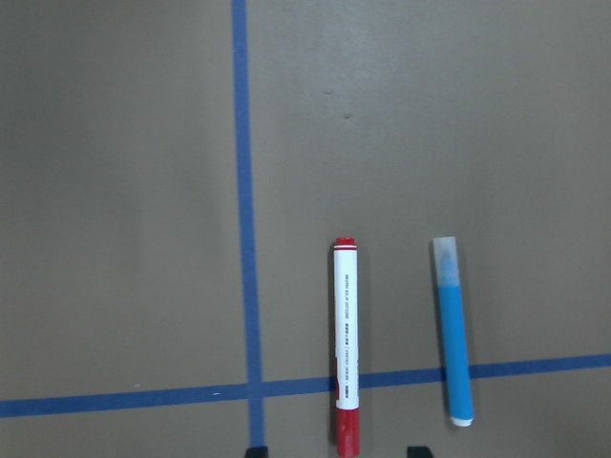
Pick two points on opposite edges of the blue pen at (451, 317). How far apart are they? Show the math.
Real size: about 13.1 cm
Edges: (444, 238), (462, 426)
Size in pixels = sqrt((462 - 444)^2 + (426 - 238)^2) = 189 px
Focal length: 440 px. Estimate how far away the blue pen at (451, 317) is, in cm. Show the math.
Distance = focal length * real size / size in pixels = 440 * 13.1 / 189 = 30.5 cm
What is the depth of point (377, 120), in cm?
32.5
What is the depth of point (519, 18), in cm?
35.5
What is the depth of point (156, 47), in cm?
29.7
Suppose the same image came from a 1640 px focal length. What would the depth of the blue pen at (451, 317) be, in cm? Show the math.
Distance = focal length * real size / size in pixels = 1640 * 13.1 / 189 = 113.7 cm
